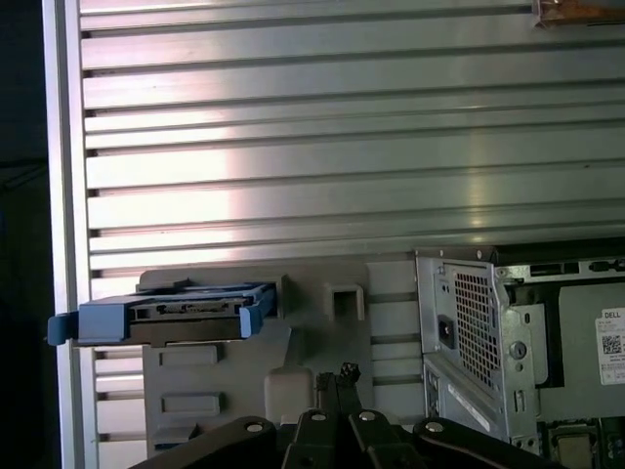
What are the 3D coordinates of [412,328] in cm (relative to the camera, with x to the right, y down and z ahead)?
(9.6, 8.7, 37.2)

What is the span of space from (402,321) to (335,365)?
0.077 meters

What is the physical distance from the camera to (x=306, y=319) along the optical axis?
1.206 ft

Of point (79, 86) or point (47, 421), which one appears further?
point (47, 421)

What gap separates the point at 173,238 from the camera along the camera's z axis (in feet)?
1.236

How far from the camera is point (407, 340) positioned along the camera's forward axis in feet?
1.222

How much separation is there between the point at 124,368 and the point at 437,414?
0.967ft

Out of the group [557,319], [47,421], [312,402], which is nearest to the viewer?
[557,319]

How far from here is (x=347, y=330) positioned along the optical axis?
367 mm

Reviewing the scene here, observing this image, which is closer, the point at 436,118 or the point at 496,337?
the point at 496,337

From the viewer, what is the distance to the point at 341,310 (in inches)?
13.87

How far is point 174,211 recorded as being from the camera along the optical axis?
377 millimetres

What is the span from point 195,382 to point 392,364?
0.616 feet

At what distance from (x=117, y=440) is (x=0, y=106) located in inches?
51.50

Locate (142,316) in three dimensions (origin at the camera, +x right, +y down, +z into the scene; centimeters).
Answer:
(-9.8, 4.4, 22.1)

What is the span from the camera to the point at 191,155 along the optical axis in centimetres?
37.8

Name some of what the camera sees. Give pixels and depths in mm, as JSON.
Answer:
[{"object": "disk", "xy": [175, 313], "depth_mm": 221}]

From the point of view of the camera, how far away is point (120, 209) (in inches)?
14.87
